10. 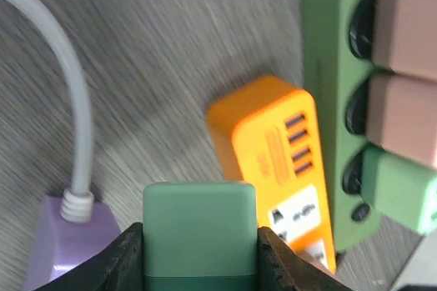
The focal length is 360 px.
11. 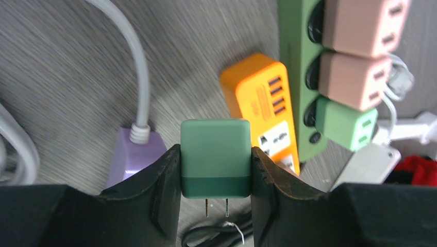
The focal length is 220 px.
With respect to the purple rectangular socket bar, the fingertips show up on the right side of the frame.
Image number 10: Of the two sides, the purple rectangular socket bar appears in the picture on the left.
